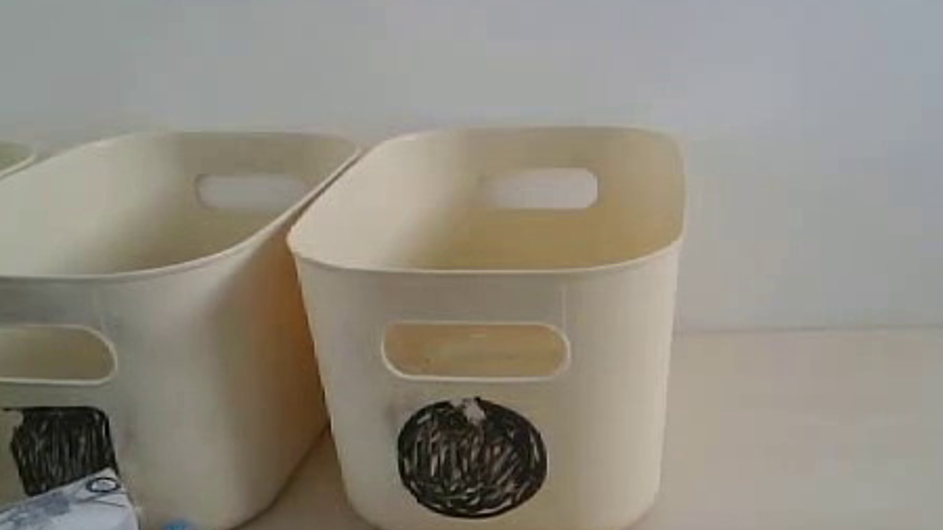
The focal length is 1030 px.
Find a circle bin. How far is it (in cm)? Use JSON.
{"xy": [527, 361], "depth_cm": 63.7}
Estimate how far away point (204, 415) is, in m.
0.47
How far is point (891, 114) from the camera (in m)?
0.62
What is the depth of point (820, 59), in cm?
60.7
